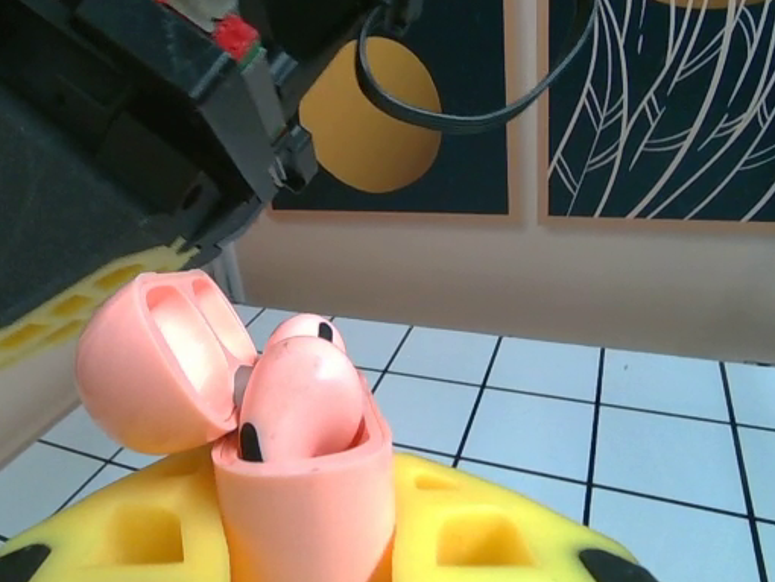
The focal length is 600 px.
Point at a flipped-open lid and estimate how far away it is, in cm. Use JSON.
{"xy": [151, 365], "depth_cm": 6.9}
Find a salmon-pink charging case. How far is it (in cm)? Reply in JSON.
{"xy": [303, 502], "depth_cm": 5.9}
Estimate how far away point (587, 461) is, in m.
0.473
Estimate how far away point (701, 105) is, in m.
0.545
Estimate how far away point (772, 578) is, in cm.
36.7
